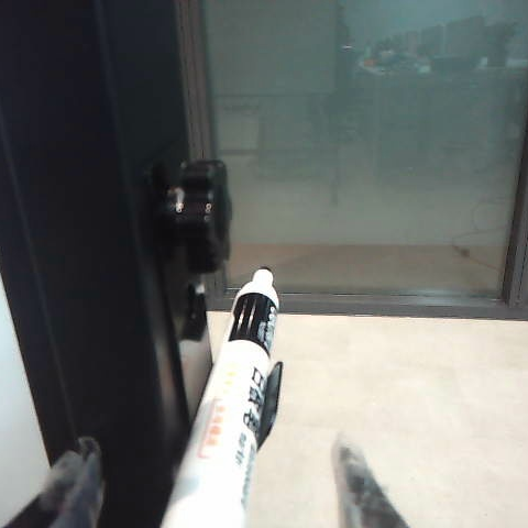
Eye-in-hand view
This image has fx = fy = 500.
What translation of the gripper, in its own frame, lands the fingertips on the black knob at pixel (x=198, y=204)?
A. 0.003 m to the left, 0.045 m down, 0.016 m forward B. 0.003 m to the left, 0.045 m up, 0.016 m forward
B. 0.003 m to the left, 0.045 m up, 0.016 m forward

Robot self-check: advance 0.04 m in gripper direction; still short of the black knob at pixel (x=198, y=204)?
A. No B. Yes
A. No

